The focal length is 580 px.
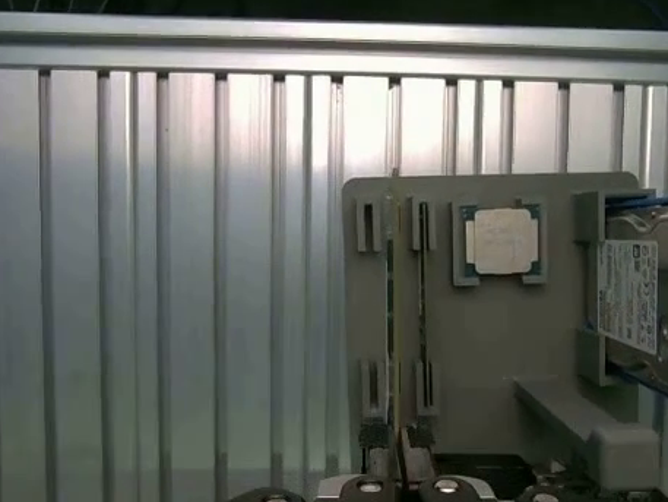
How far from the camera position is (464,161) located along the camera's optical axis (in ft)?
1.304

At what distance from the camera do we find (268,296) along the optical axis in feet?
1.325

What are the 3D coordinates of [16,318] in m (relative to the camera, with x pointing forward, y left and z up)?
(0.408, 0.219, -0.047)

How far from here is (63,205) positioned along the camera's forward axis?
0.406 meters

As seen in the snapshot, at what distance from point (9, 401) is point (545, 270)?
0.381 m

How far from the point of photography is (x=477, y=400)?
0.392m

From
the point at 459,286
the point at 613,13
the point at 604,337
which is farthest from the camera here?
the point at 613,13

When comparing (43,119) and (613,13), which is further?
(613,13)

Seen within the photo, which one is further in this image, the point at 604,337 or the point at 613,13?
the point at 613,13

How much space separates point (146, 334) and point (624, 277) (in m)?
0.314

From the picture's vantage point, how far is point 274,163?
40.3 cm

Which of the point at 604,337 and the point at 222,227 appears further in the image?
the point at 222,227

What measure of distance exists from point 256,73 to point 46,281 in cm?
20.4

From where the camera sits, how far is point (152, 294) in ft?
1.331

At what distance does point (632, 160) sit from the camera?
1.291 ft

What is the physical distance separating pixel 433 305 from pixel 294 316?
97 millimetres

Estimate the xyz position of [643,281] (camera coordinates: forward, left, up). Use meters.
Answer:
(0.307, -0.171, -0.017)

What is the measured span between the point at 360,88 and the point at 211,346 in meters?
0.206

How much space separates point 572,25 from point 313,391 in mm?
1114

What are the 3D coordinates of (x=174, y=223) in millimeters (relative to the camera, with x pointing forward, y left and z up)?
(404, 109, 19)

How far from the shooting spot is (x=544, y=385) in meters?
0.378

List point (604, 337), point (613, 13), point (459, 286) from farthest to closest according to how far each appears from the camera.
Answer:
1. point (613, 13)
2. point (459, 286)
3. point (604, 337)

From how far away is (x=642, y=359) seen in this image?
1.030ft
